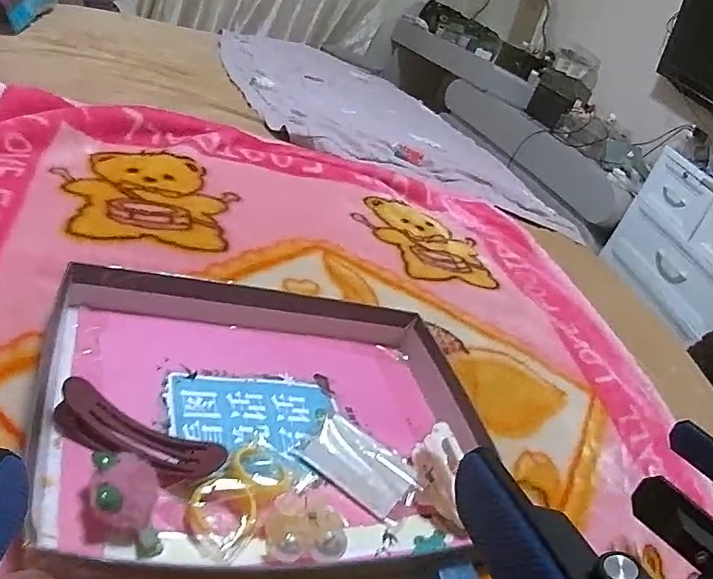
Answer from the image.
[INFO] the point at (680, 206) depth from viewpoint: 1.54 meters
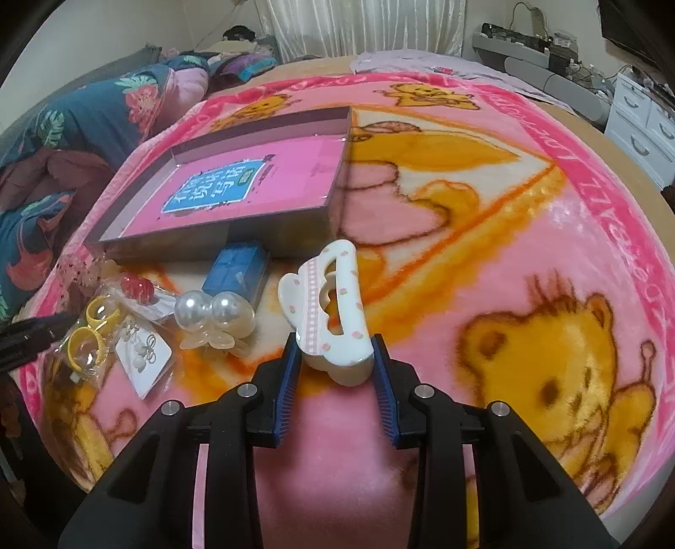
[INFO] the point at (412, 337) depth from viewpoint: 0.13 meters
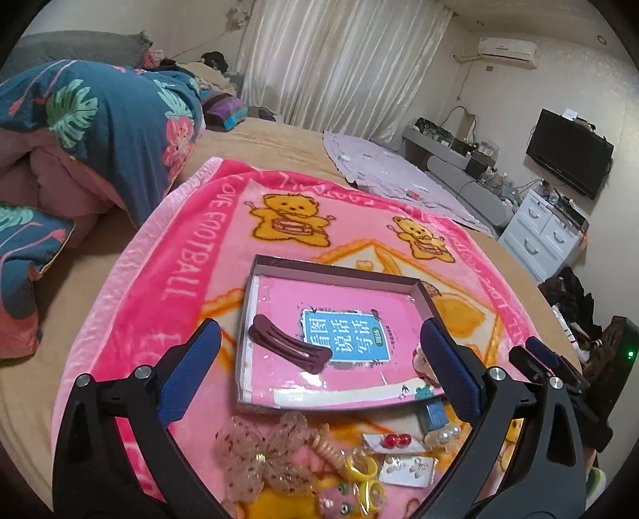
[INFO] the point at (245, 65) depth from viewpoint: 1.91 meters
